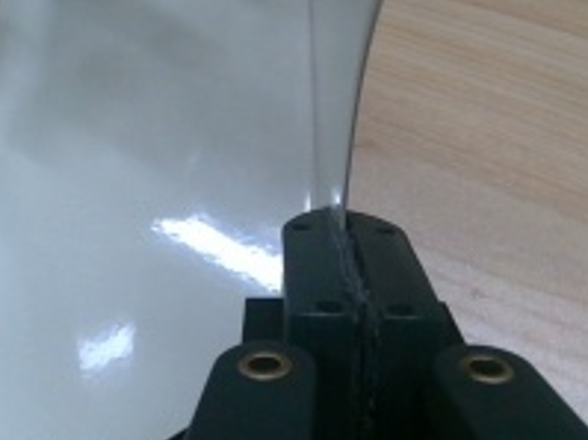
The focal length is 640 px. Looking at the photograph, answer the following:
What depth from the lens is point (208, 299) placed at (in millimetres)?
121

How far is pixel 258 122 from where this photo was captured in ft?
0.500

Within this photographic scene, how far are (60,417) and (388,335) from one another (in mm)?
77

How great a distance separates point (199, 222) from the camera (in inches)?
5.33

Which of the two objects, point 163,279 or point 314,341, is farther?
point 163,279

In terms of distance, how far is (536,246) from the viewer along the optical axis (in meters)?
0.138

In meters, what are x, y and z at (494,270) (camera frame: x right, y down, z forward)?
(0.042, 0.011, 0.136)

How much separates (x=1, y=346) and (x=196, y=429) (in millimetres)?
86

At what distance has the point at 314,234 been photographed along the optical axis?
0.102 m

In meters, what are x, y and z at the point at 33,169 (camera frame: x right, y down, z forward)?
(-0.061, -0.012, 0.151)

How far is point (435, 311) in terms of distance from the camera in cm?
7.8

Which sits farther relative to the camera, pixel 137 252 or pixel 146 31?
pixel 146 31

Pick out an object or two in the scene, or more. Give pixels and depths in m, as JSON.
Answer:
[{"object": "upright plate", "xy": [332, 81], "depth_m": 0.160}]

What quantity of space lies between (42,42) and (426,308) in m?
0.137

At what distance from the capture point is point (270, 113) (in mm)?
154

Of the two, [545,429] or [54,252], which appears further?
[54,252]

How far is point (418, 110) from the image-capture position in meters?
0.157

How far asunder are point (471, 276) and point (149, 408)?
0.232 feet
